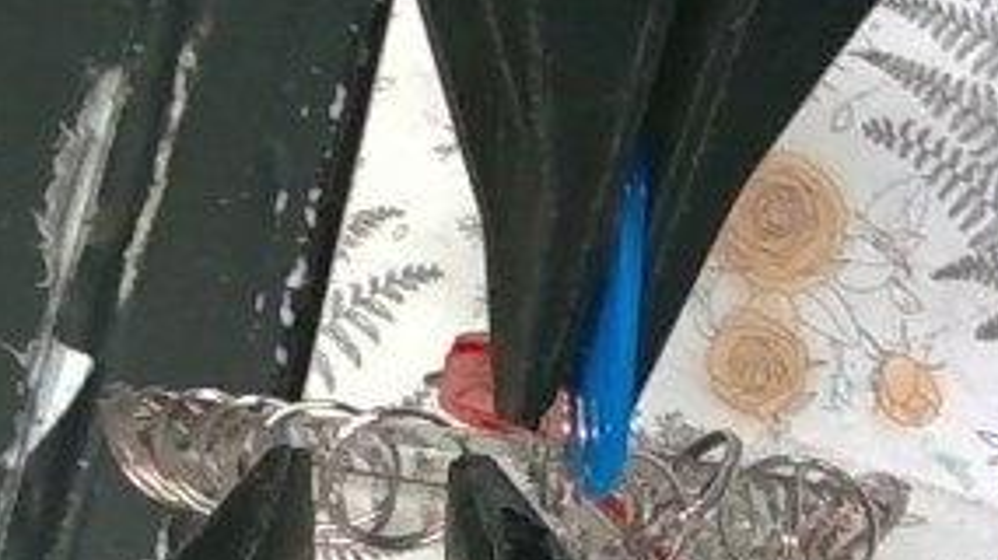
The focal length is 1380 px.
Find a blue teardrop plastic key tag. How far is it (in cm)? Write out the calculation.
Position in the image: (600, 425)
Edge pixels: (589, 491), (643, 166)
Size in pixels = √((643 − 589)² + (491 − 166)²) = 329 px
Real size ≈ 4.0 cm
Distance from the camera = focal length × real size / size in pixels = 1380 × 4.0 / 329 = 16.8 cm
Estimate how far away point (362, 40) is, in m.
0.38
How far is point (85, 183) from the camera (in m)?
0.37
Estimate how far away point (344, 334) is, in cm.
36.2
